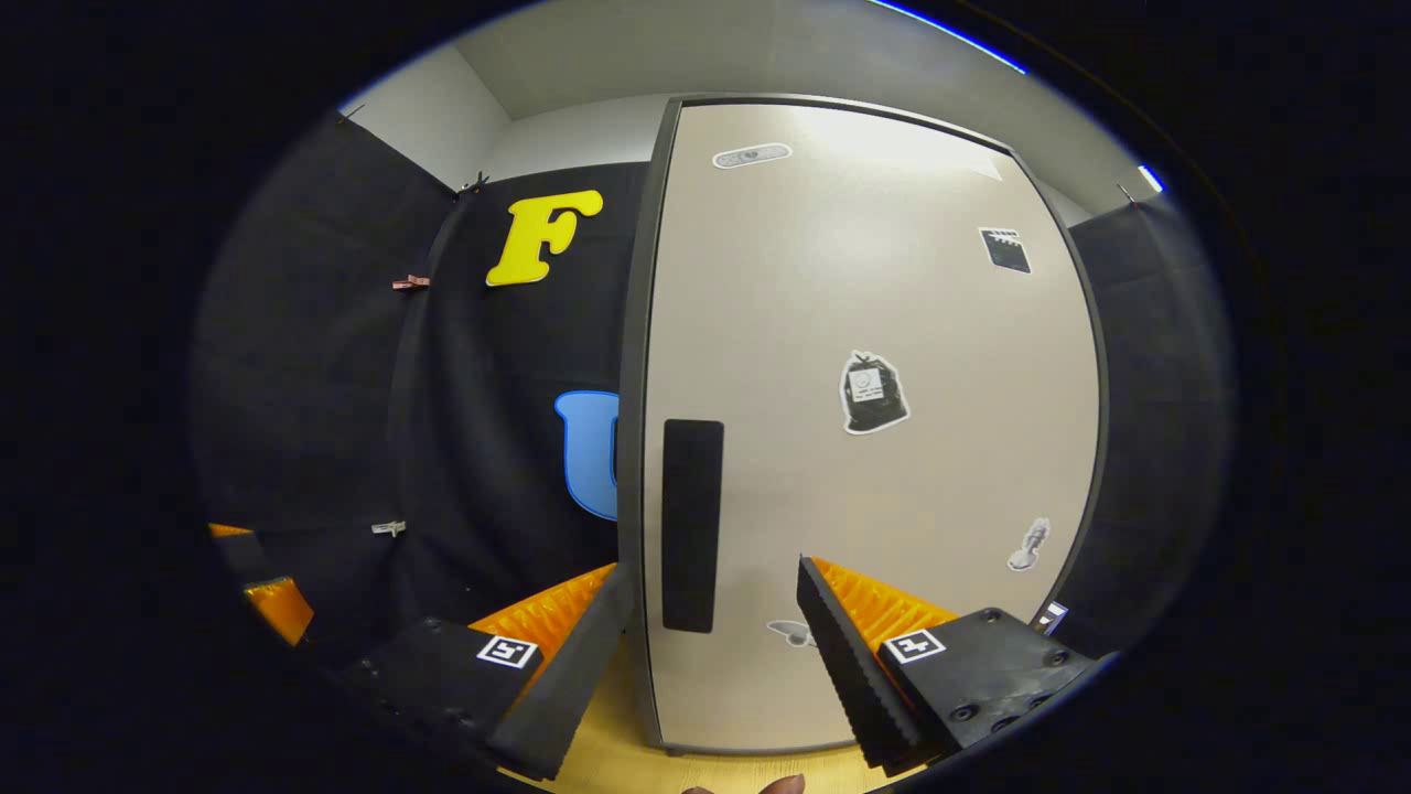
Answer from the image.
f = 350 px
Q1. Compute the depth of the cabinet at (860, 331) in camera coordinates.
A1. 18.1 centimetres

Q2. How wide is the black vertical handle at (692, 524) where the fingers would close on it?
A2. 3.3 centimetres

